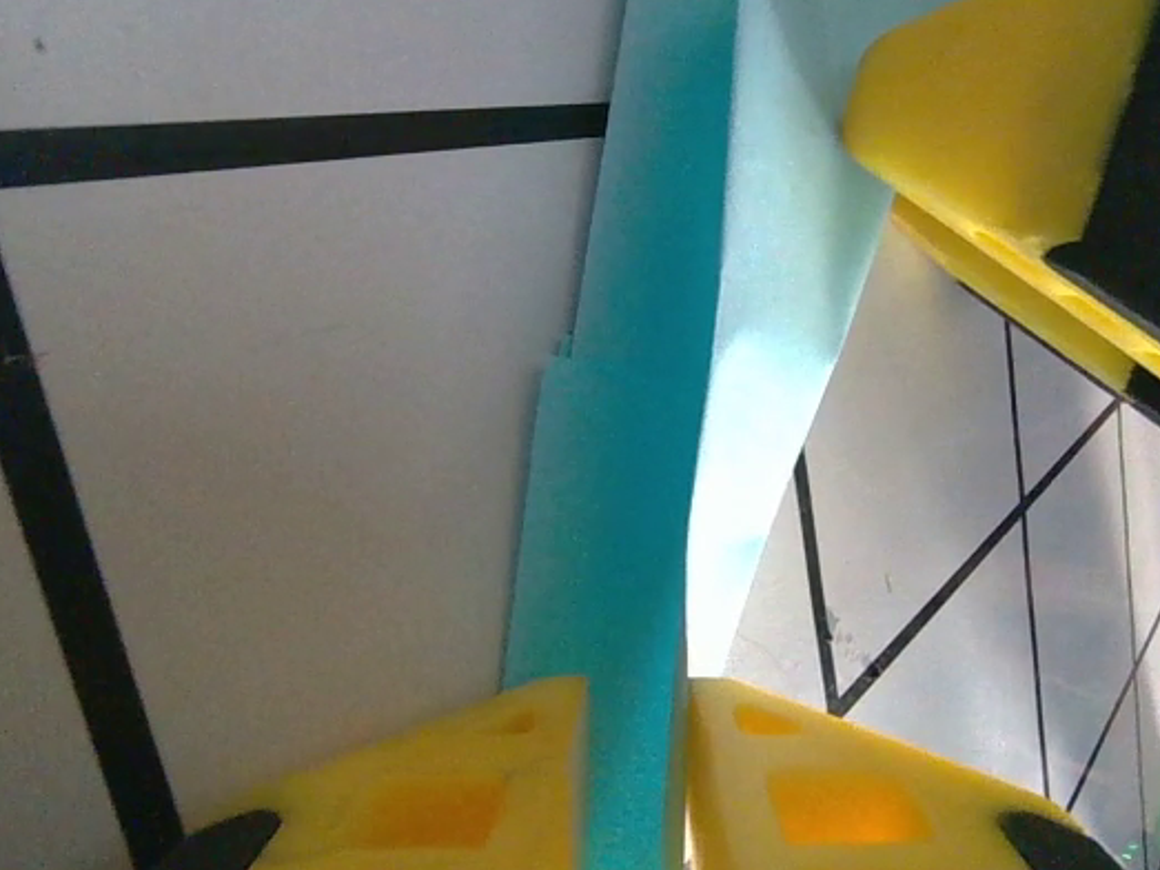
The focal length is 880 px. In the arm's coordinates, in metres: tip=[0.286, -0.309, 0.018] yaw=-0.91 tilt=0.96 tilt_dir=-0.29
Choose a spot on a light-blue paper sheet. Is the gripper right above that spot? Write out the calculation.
Light-blue paper sheet: at (737, 220)
Spot straight below the gripper: (624, 714)
Offset right in the image ~ 0.024 m
Offset up in the image ~ 0.059 m
Image right, in the arm's axes = (cos(yaw), sin(yaw)) = (cos(-0.91), sin(-0.91)) = (0.614, -0.790)
Image up, in the arm's axes = (-sin(yaw), cos(yaw)) = (0.790, 0.614)
Move = offset right * image right + offset up * image up = 0.024 * (0.614, -0.790) + 0.059 * (0.790, 0.614) = (0.061, 0.017) m
Goal = tip + move = (0.286, -0.309) + (0.061, 0.017) = (0.347, -0.292) m
Distance to move = sqrt(0.061**2 + 0.017**2) = 0.063 m
Lined up (within 0.02 m)? 0.063 >= 0.02, so no
